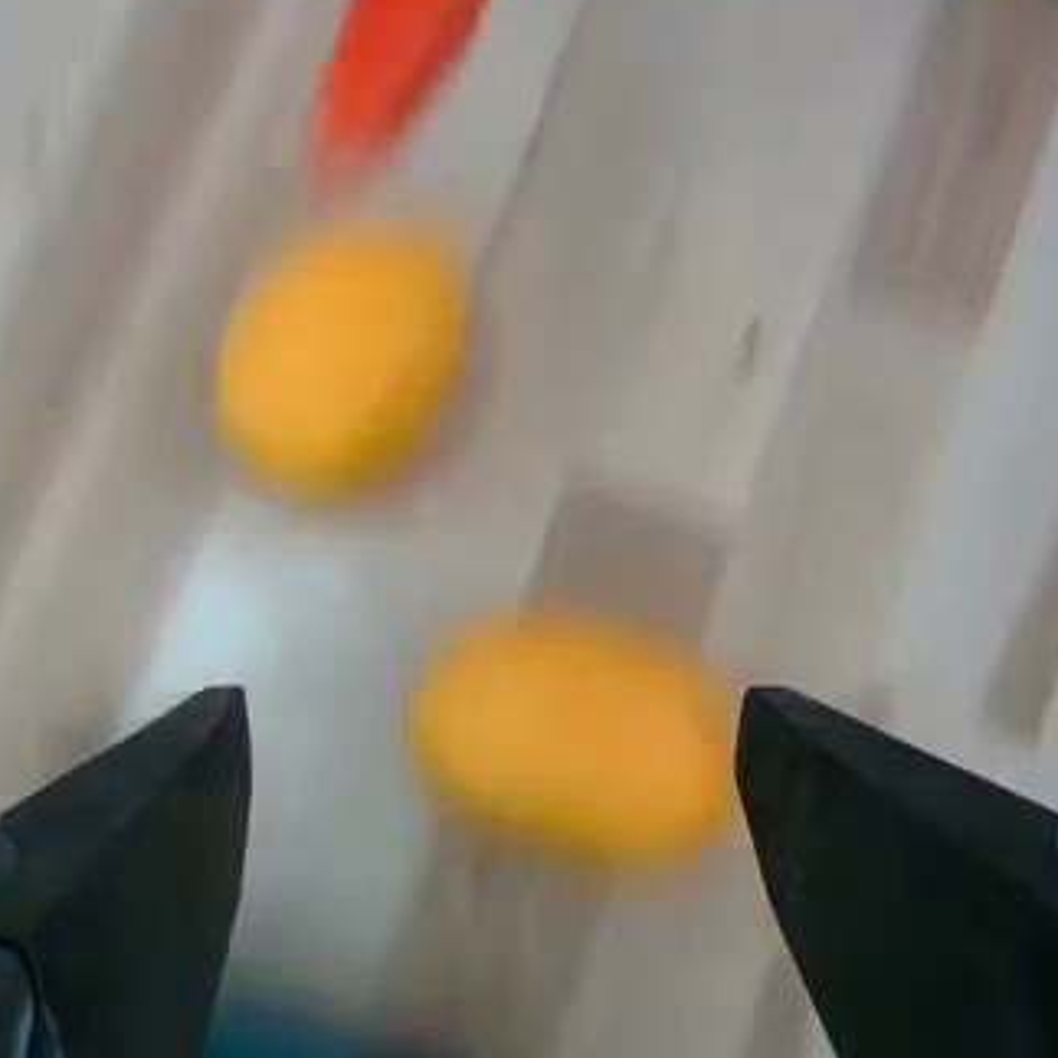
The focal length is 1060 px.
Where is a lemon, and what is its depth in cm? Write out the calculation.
Location: (345, 329)
Opposite edges: (330, 498), (351, 223)
Apparent size = √((351 − 330)² + (498 − 223)²) = 276 px
Physical size ≈ 6.6 cm
Depth = focal length × physical size / apparent size = 1060 × 6.6 / 276 = 25.3 cm
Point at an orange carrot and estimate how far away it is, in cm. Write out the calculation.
Location: (404, 67)
Opposite edges: (337, 44), (439, 81)
Apparent size = √((439 − 337)² + (81 − 44)²) = 109 px
Physical size ≈ 3.1 cm
Depth = focal length × physical size / apparent size = 1060 × 3.1 / 109 = 30.1 cm
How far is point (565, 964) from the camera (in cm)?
27.1
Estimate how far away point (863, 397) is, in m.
0.282
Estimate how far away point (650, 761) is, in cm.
22.7
